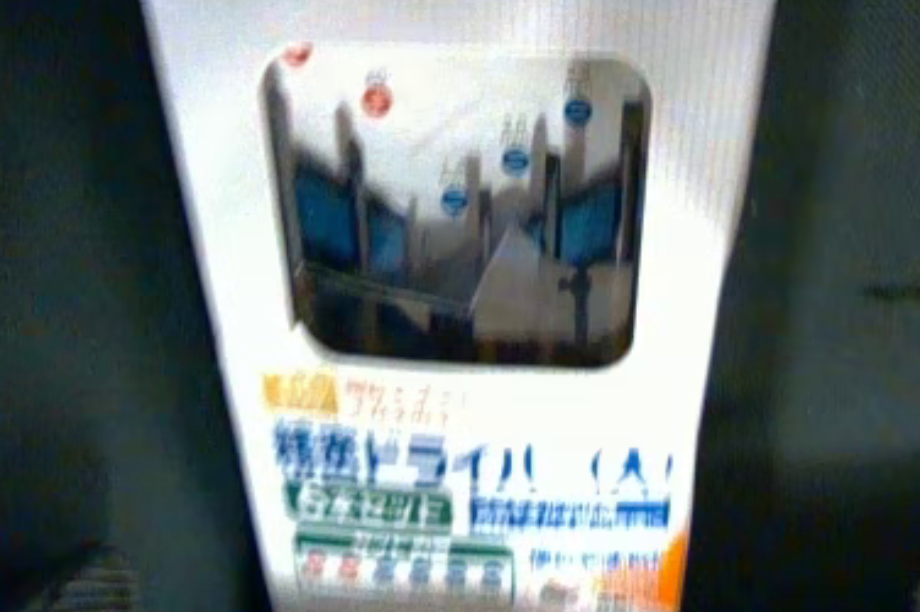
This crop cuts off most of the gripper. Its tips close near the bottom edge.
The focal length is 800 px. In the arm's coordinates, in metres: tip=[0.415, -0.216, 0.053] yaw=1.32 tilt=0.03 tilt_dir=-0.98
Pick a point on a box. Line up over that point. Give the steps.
Box: at (461, 72)
Where the gripper would land: (552, 432)
Offset right in the picture ≈ -0.013 m
Offset up in the picture ≈ 0.054 m
Picture right, in the arm's axes = (cos(yaw), sin(yaw)) = (cos(1.32), sin(1.32)) = (0.248, 0.969)
Picture up, in the arm's axes = (-sin(yaw), cos(yaw)) = (-0.969, 0.248)
Move = offset right · picture right + offset up · picture up = -0.013 · (0.248, 0.969) + 0.054 · (-0.969, 0.248) = (-0.056, 0.001) m
New position = tip + move = (0.415, -0.216) + (-0.056, 0.001) = (0.359, -0.215) m
Distance to move = √((-0.056)² + 0.001²) = 0.056 m
Already lined up (within 0.02 m)? 0.056 ≥ 0.02, so no
